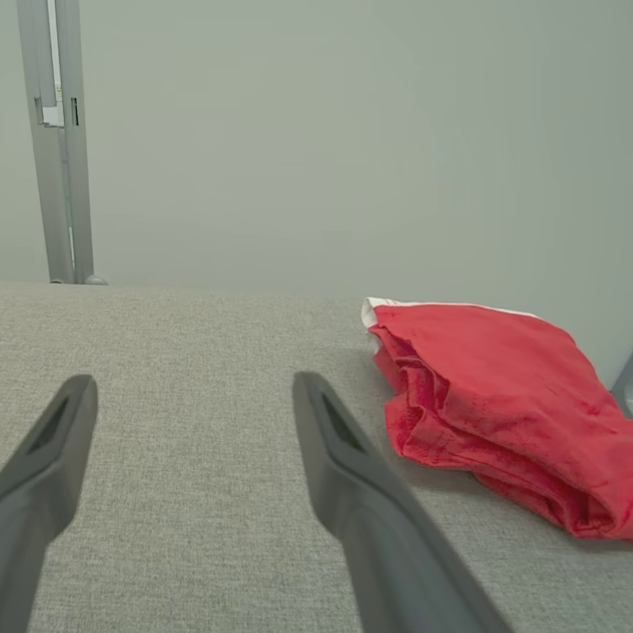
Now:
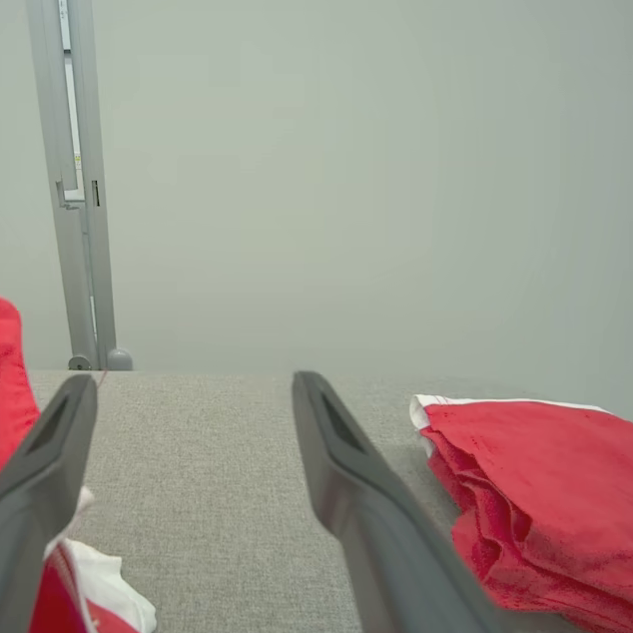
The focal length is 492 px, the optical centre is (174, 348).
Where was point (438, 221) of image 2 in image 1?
[413, 156]
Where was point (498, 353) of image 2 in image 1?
[462, 292]
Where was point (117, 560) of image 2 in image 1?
hidden
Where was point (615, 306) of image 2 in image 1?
[575, 249]
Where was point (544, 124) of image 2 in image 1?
[521, 62]
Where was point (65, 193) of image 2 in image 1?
[43, 110]
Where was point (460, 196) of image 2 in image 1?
[436, 132]
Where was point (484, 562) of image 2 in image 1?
[409, 425]
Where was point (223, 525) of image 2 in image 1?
[183, 403]
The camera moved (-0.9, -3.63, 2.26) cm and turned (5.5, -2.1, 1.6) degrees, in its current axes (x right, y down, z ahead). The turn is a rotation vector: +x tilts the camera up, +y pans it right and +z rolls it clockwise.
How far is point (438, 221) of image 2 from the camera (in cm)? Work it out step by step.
Match in image 1: (413, 156)
Lens distortion: small
Without the rotation = (413, 156) rotated by (-5.5, 2.1, -1.6) degrees = (423, 199)
Disparity in y = 199 - 221 = -22 px
Pixels from centre = 199 - 348 = -149 px
Depth = (focal length × move down - pixels from centre × move ahead) / disparity = (492 × (-3.63) - (-149) × 2.26) / (-22) = (-1785.96 - (-336.74)) / (-22) = -1449.22 / (-22) = 65.9 cm
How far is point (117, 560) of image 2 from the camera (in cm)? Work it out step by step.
Match in image 1: hidden, so can't triangulate
Depth ≈ 24.6 cm
